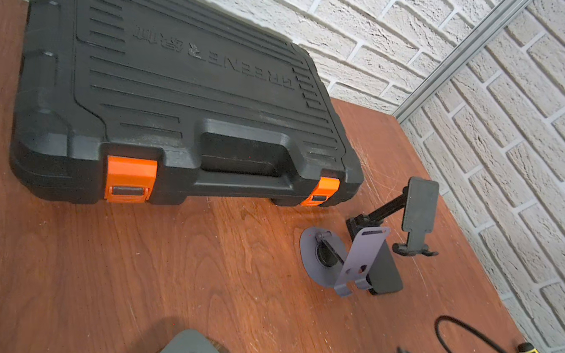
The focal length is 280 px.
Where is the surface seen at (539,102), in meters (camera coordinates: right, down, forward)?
(0.538, -0.144, 0.574)

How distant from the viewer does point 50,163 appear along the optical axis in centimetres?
21.8

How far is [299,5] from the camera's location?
511mm

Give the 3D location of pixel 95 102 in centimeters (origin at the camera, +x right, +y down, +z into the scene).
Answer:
(-14.9, -5.4, 24.4)

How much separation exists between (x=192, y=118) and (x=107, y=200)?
103mm

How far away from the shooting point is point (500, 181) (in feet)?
2.033

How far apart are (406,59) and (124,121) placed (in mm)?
649

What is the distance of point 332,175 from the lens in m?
0.367

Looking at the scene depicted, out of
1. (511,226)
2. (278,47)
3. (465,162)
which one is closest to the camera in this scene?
(278,47)

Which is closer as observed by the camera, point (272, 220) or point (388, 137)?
point (272, 220)

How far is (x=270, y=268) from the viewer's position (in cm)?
32.9

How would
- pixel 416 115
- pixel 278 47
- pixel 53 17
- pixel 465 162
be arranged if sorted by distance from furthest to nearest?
pixel 416 115 → pixel 465 162 → pixel 278 47 → pixel 53 17

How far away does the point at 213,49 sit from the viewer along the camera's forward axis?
0.375 meters

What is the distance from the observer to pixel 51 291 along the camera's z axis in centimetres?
22.5

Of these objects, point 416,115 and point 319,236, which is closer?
point 319,236

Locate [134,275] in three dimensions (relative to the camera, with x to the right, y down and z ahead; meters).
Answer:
(-0.132, 0.084, 0.258)

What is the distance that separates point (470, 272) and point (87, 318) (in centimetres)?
63.6

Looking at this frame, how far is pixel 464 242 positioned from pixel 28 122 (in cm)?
72.4

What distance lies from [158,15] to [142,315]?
307 mm

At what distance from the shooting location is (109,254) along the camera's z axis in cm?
25.9

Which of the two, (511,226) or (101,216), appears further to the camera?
(511,226)

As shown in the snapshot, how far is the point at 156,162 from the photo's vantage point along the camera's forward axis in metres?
0.256

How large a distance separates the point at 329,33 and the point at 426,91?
0.353 metres
